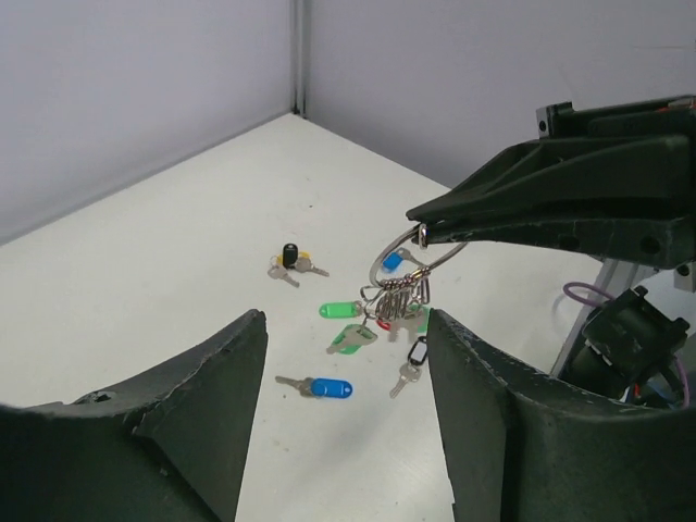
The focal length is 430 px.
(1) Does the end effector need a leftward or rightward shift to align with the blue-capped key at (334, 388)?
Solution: left
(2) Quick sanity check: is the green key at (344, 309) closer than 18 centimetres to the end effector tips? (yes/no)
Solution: No
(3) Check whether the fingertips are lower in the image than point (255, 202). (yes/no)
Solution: Yes
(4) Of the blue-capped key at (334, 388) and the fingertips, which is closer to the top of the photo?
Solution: The fingertips
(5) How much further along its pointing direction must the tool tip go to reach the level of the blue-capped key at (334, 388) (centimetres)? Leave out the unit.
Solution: 12.4
